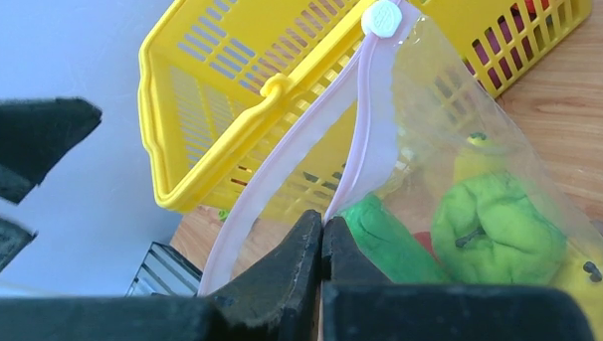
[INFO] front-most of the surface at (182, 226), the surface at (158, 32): the surface at (158, 32)
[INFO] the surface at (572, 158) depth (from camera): 38.2 cm
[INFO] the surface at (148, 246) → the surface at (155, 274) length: 7.0 cm
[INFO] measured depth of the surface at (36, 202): 71.5 cm
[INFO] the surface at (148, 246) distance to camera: 84.8 cm
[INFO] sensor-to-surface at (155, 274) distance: 80.2 cm
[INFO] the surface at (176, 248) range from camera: 80.0 cm
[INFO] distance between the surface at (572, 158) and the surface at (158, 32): 50.7 cm
